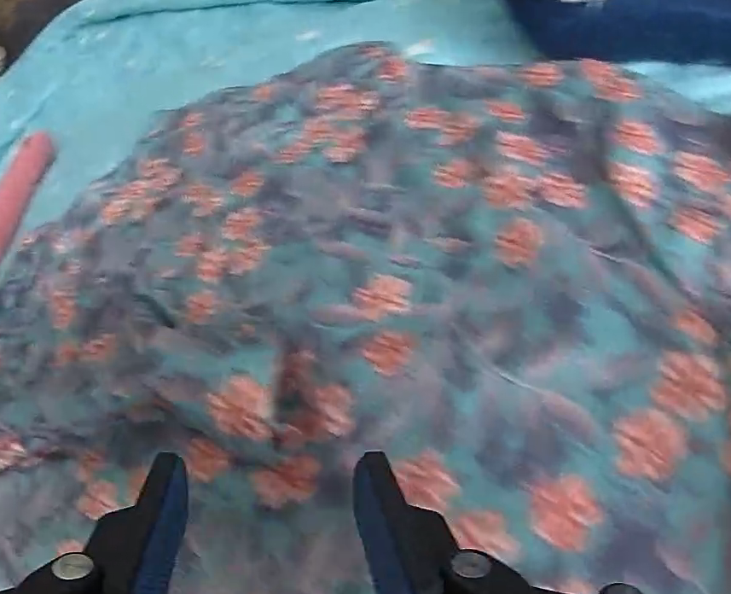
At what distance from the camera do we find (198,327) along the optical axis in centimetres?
21.0

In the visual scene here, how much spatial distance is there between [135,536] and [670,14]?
10.79 inches

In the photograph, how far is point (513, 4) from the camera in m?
0.216

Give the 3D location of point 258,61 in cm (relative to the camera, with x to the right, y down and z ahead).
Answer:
(-7.7, -18.4, 37.4)

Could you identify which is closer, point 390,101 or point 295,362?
point 295,362

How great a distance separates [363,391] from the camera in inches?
6.42

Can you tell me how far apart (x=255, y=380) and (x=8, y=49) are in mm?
1221

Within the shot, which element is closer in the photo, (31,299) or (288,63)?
(31,299)

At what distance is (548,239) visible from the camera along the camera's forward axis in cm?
17.0

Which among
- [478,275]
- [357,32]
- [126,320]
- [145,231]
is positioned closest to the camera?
[478,275]

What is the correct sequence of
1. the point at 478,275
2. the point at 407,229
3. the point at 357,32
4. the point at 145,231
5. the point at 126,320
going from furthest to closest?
1. the point at 357,32
2. the point at 145,231
3. the point at 126,320
4. the point at 407,229
5. the point at 478,275

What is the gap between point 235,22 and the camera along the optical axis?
58.4cm

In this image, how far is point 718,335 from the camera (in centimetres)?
12.5

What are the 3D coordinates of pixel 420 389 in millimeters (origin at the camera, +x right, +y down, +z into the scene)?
(17, 27, 157)

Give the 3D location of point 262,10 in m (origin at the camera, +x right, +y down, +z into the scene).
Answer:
(-0.113, -0.356, 0.575)

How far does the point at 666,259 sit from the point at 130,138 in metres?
0.386

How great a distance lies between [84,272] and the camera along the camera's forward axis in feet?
0.896

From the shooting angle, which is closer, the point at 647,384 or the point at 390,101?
the point at 647,384

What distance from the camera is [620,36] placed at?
0.202 m

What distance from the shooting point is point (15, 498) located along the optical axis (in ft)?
0.612

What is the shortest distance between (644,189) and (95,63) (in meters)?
0.831

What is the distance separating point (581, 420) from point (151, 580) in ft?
0.367

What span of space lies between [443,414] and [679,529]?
0.076 meters
